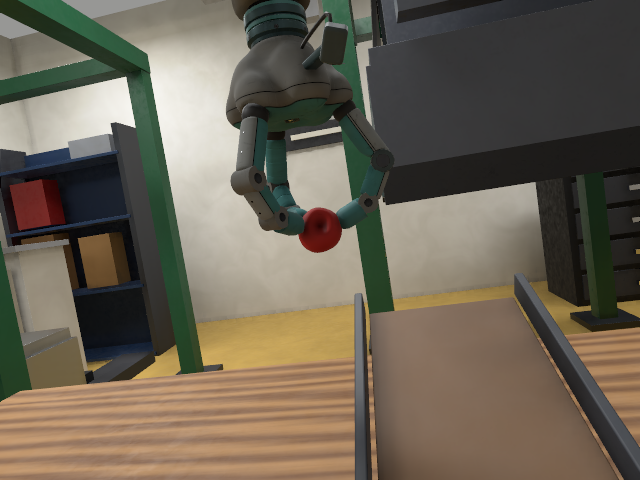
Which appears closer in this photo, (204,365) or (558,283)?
(204,365)

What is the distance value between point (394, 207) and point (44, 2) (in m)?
3.711

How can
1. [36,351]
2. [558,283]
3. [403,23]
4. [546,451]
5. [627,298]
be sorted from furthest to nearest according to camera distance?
[558,283], [627,298], [36,351], [403,23], [546,451]

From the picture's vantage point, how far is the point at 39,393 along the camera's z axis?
1.101 meters

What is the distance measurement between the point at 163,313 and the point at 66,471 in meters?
3.973

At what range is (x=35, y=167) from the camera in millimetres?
4251

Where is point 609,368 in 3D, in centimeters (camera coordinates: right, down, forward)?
(51.4, 22.8, 75.1)

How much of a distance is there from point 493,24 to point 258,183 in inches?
69.92

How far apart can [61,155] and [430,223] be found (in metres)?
4.200

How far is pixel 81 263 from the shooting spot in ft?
15.498

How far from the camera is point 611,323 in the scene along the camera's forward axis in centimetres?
310.3

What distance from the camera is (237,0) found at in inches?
15.11

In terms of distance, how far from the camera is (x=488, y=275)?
16.126ft

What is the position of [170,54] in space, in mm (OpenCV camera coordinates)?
(-1835, -2277, 5196)

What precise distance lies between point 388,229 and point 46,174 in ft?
12.726

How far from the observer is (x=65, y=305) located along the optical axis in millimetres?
3906

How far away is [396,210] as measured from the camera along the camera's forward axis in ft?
16.378

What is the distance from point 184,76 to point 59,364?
395.3cm

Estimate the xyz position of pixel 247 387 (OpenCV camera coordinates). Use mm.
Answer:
(-158, 322, 924)

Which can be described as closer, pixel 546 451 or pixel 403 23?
pixel 546 451

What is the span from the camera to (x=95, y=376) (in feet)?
8.642

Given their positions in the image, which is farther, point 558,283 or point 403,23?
point 558,283

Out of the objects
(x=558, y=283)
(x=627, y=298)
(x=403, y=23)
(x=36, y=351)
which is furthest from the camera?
(x=558, y=283)
